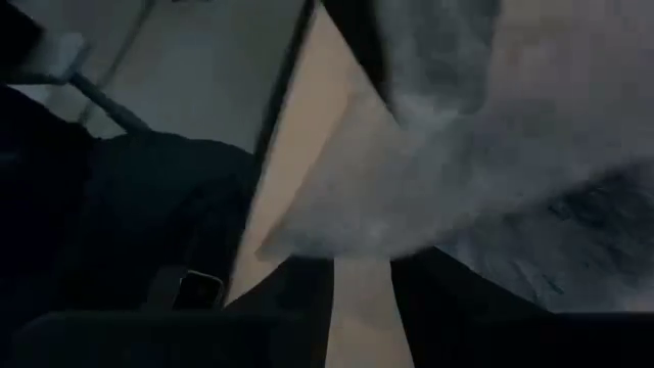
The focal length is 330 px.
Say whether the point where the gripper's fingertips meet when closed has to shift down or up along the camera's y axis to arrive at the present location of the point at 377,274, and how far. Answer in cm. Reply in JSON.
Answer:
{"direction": "down", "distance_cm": 4.5}

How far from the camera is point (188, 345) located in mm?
34

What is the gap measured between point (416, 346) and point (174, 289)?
0.20 m

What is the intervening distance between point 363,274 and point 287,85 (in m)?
0.22

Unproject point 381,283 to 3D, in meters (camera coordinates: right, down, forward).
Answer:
(0.037, 0.068, 0.231)

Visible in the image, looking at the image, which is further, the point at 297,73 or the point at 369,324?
the point at 297,73

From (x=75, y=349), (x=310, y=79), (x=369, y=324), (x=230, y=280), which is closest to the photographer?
(x=75, y=349)

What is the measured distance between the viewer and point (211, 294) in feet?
0.84

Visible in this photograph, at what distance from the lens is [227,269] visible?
0.28 meters

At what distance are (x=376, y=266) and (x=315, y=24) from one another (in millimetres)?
294

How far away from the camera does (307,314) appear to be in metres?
0.06

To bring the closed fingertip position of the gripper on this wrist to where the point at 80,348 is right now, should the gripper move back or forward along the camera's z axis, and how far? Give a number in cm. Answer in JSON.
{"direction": "back", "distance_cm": 7.5}

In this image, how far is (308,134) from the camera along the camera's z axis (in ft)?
1.04

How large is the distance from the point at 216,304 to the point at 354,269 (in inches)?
4.46

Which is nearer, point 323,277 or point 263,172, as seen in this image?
point 323,277

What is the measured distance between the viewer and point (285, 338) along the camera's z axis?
3.7 cm

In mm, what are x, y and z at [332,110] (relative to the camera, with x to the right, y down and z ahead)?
(4, -71, 317)

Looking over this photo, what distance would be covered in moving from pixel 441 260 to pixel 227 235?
0.807 feet

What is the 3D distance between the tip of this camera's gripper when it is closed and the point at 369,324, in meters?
0.14

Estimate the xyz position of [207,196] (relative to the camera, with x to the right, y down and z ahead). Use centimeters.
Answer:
(-12.1, 1.1, 33.1)

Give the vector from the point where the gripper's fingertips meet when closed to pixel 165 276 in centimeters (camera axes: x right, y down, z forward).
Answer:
(-12.8, 4.7, 12.8)

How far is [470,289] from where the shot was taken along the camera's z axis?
0.07 m

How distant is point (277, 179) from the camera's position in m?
0.31

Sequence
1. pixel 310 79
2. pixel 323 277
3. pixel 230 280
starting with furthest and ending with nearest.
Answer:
pixel 310 79
pixel 230 280
pixel 323 277

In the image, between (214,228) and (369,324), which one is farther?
(214,228)

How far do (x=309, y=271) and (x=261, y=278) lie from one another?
8.29 inches

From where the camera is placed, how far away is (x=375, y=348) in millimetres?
215
